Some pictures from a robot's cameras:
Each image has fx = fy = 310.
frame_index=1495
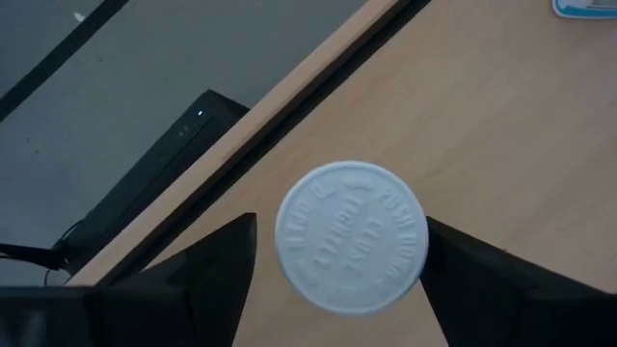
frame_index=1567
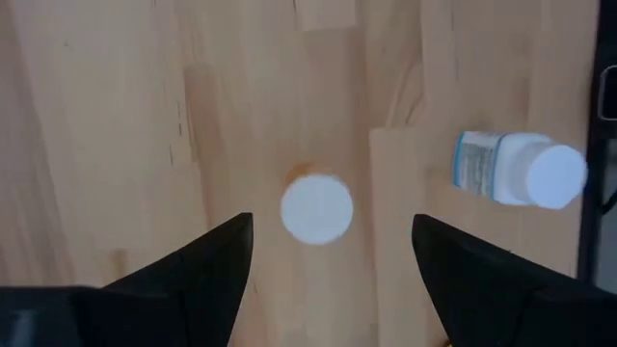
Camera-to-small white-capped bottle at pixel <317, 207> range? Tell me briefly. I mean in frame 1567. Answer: Depth: 19.4 cm.
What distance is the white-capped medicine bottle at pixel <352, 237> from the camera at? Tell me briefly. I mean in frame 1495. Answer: It's 8.0 cm away.
